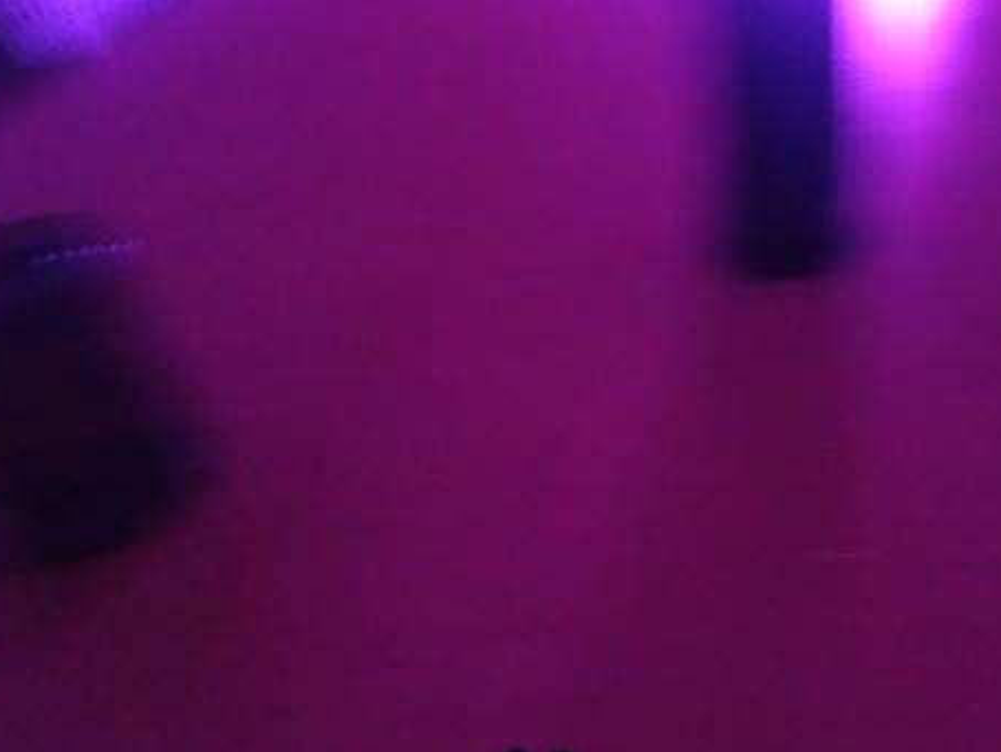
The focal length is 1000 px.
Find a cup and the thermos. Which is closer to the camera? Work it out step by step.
Cup: at (36, 398), depth ≈ 32.7 cm
Thermos: at (786, 102), depth ≈ 38.9 cm
Compare the depths: 32.7 < 38.9
Closer to the camera: cup
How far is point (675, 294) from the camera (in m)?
0.434
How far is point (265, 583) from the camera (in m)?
0.344
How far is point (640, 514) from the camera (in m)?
0.339
